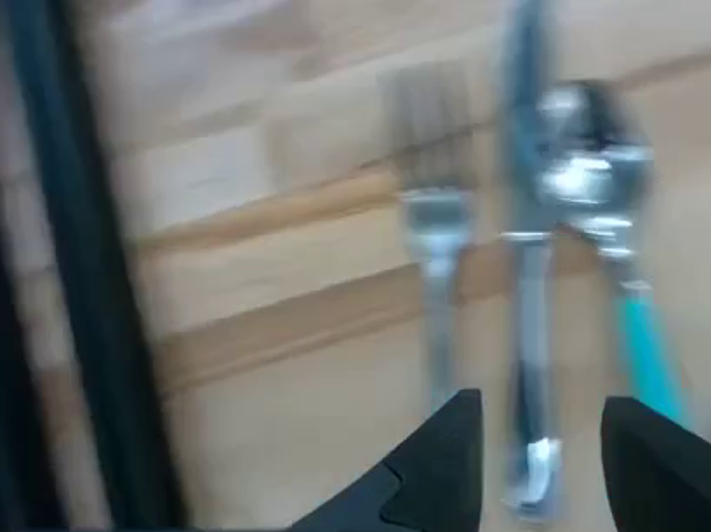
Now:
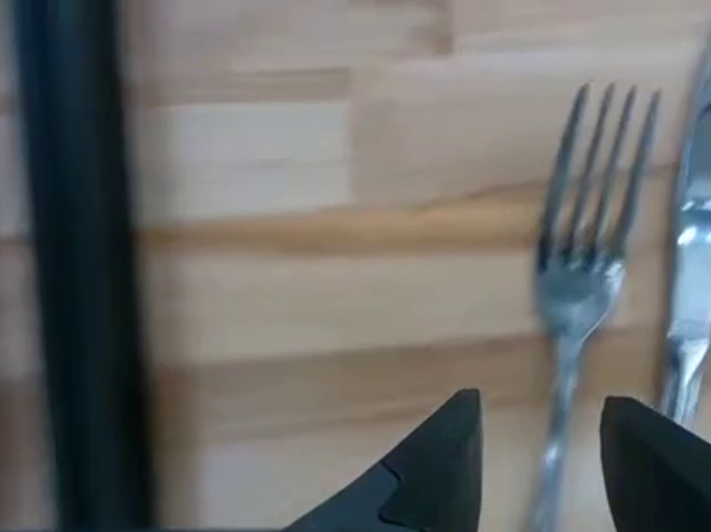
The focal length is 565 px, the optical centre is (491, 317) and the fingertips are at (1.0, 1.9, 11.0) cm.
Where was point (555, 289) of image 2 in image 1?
[423, 226]
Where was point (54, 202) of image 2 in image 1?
[66, 234]
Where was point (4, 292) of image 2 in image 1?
[44, 308]
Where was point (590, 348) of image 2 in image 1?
[456, 266]
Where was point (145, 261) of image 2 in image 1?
[135, 264]
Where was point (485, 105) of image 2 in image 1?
[350, 104]
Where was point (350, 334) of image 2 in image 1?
[285, 288]
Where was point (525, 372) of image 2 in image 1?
[412, 292]
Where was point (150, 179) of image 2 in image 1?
[131, 207]
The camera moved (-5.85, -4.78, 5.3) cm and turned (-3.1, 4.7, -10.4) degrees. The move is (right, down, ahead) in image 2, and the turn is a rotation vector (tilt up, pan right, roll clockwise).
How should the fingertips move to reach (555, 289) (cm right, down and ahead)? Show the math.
Match in image 1: (423, 226)
Lens distortion: small
With the camera's turn undone = (423, 226) rotated by (3.1, -4.7, 10.4) degrees = (396, 178)
Shift in x = 396 - 555 = -159 px
Pixels from centre = 396 - 491 = -95 px
Depth = (focal length * move right - pixels from centre * move ahead) / shift = (565 * (-5.85) - (-95) * 5.3) / (-159) = (-3305.25 - (-503.5)) / (-159) = -2801.75 / (-159) = 17.6 cm
Right of the camera = (x - centre x) * depth / focal length = (555 - 491) * 17.6 / 565 = 2.0 cm
Down from the camera = (y - centre y) * depth / focal length = (289 - 317) * 17.6 / 565 = -0.9 cm
Offset = (right, down, depth) - fingertips = (2.0, -0.9, 17.6) - (1.0, 1.9, 11.0) = (1.0, -2.8, 6.6) cm
Would the fingertips close on that exact spot? no
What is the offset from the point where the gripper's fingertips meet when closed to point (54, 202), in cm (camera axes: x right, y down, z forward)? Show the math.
Match in image 1: (66, 234)
Lens distortion: small
With the camera's turn undone = (66, 234) rotated by (3.1, -4.7, 10.4) degrees = (9, 109)
Shift in y = 109 - 202 = -93 px
Pixels from centre = 109 - 317 = -208 px
Depth = (focal length * move down - pixels from centre * move ahead) / shift = (565 * (-4.78) - (-208) * 5.3) / (-93) = (-2700.7 - (-1102.4)) / (-93) = -1598.3 / (-93) = 17.2 cm
Right of the camera ~ -13.5 cm
Down from the camera ~ -3.5 cm
Offset = (right, down, depth) - fingertips = (-13.5, -3.5, 17.2) - (1.0, 1.9, 11.0) = (-14.5, -5.4, 6.2) cm
Would the fingertips close on that exact spot? no
